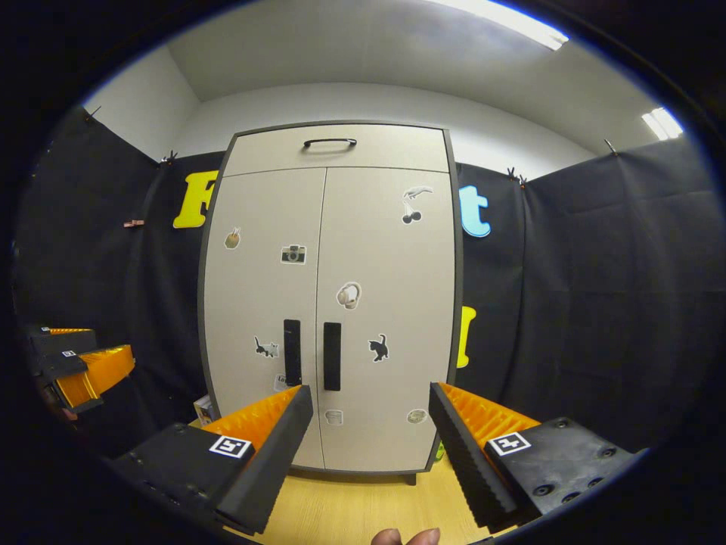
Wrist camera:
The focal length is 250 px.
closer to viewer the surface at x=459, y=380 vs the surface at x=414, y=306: the surface at x=414, y=306
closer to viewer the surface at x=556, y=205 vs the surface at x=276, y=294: the surface at x=276, y=294
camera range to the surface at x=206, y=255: 45.8 centimeters
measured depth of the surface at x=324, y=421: 41.3 centimeters
